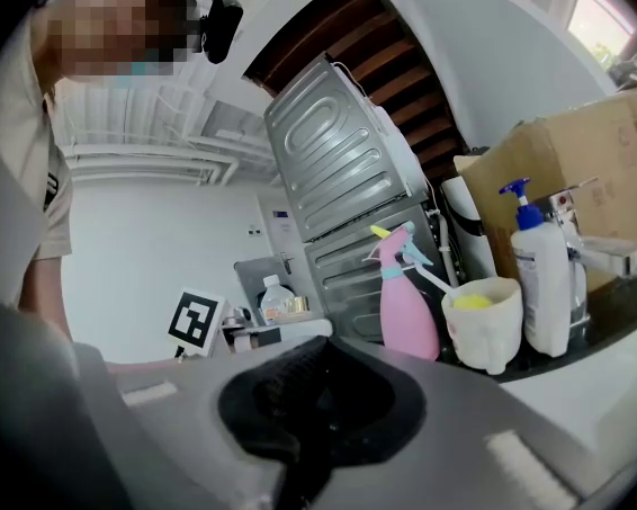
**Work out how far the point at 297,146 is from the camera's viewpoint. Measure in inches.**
About 27.0 inches.

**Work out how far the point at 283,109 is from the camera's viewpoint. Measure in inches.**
About 27.8 inches.

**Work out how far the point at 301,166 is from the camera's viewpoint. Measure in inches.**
About 27.2 inches.

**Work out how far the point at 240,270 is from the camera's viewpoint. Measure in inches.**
About 70.8 inches.

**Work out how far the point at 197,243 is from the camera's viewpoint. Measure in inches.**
About 65.1 inches.

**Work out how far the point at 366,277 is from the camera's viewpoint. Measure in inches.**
About 23.3 inches.

